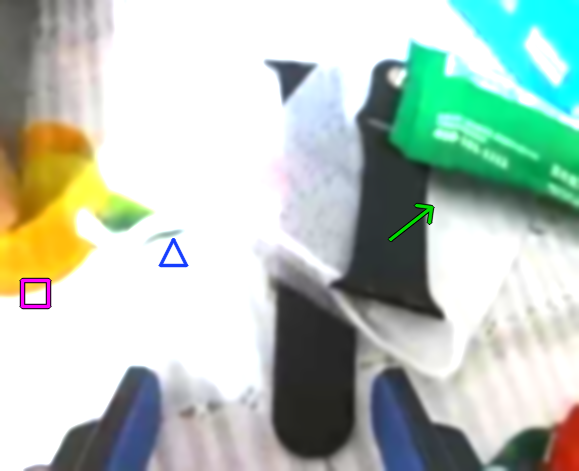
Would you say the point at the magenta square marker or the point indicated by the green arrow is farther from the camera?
The point indicated by the green arrow
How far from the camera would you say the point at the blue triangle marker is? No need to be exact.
14 cm
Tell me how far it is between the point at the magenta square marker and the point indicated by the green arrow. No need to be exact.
12 cm
